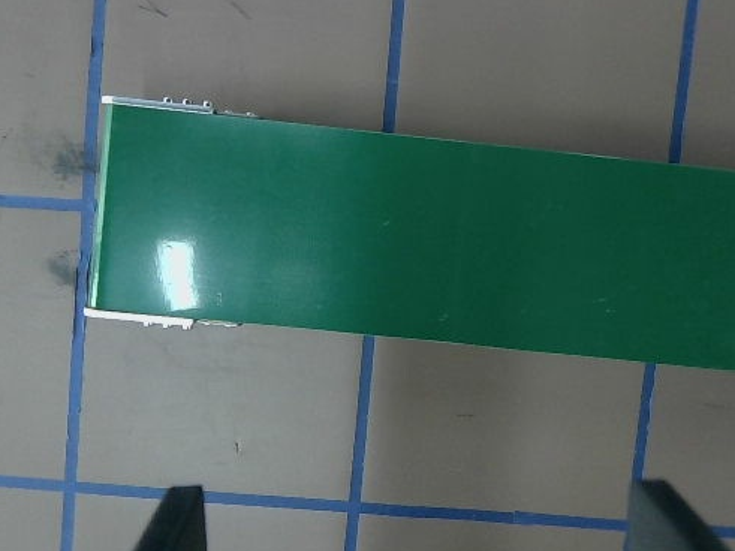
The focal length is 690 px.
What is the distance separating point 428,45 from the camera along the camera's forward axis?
22.19 inches

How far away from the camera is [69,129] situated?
56.1cm

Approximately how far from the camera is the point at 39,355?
579 mm

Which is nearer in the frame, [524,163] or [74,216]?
[524,163]

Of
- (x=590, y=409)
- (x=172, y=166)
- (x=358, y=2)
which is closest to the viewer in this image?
(x=172, y=166)

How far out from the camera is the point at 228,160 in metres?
0.495

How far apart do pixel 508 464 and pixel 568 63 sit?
34.2 centimetres

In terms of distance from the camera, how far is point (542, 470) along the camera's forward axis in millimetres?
602

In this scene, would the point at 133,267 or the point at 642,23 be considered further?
the point at 642,23

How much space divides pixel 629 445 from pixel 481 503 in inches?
5.38

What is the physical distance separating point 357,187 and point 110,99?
0.190 m

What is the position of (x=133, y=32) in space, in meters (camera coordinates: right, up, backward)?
(-0.191, 0.199, -0.555)

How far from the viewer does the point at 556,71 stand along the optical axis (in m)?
0.569

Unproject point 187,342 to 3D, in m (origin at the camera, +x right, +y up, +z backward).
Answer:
(-0.150, -0.056, -0.582)

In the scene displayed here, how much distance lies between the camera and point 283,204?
19.65 inches

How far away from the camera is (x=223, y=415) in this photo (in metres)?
0.589

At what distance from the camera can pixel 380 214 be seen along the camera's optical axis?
501mm

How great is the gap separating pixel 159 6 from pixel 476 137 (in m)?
0.281

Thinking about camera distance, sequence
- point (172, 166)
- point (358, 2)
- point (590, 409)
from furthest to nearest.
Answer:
point (590, 409) → point (358, 2) → point (172, 166)

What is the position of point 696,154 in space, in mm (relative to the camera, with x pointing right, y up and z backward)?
(277, 101, -579)

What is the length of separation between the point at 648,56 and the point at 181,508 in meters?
0.561

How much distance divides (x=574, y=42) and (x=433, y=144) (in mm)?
173
